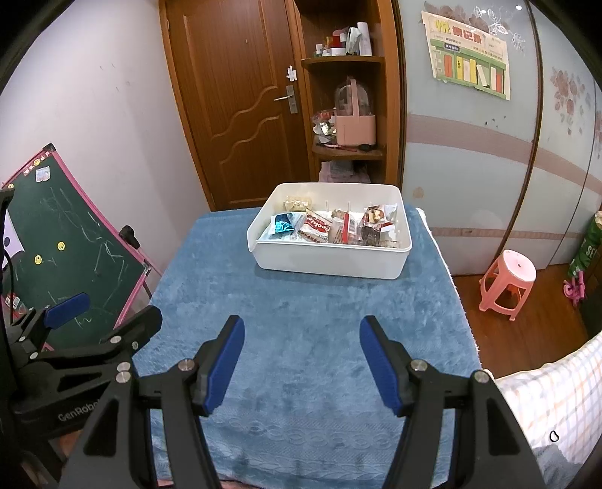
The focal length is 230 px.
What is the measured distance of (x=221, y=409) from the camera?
278 millimetres

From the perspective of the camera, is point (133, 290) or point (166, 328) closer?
point (166, 328)

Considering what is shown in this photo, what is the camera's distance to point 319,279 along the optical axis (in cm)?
44.3

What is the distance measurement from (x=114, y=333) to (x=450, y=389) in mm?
160

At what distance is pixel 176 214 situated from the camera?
4.401 feet

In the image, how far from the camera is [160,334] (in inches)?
15.08

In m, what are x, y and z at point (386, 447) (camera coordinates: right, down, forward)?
(0.111, 0.248, 0.212)

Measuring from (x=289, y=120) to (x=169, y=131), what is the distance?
0.79 m

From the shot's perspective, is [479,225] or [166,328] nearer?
[166,328]

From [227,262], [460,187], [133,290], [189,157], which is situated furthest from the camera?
[189,157]

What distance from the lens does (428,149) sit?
28.49 inches

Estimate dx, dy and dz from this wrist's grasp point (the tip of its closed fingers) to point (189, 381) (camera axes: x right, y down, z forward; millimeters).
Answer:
(-43, 9, -60)

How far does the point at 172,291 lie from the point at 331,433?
0.44 m

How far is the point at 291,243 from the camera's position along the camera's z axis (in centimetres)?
40.3

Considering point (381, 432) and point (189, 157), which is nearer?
point (381, 432)

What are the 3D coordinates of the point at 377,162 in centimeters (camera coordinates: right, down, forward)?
(33.9, -43.4, 93.4)

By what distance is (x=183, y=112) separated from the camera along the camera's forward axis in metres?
1.20

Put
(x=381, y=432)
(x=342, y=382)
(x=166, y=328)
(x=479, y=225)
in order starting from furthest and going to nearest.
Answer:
1. (x=479, y=225)
2. (x=166, y=328)
3. (x=342, y=382)
4. (x=381, y=432)

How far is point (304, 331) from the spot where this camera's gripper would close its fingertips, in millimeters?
251

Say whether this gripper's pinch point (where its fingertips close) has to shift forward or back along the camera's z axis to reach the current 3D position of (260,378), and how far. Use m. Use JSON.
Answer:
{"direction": "forward", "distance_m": 0.184}

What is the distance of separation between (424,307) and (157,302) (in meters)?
0.56

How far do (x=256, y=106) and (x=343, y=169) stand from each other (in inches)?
27.26

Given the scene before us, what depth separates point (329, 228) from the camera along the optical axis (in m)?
0.48

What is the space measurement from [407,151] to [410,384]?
89.9 centimetres

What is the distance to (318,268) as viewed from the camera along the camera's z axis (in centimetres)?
43.7

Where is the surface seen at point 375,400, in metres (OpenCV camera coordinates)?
(0.104, 0.198, 0.267)

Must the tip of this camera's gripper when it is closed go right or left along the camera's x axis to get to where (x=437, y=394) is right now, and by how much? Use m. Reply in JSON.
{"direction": "right", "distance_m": 0.046}
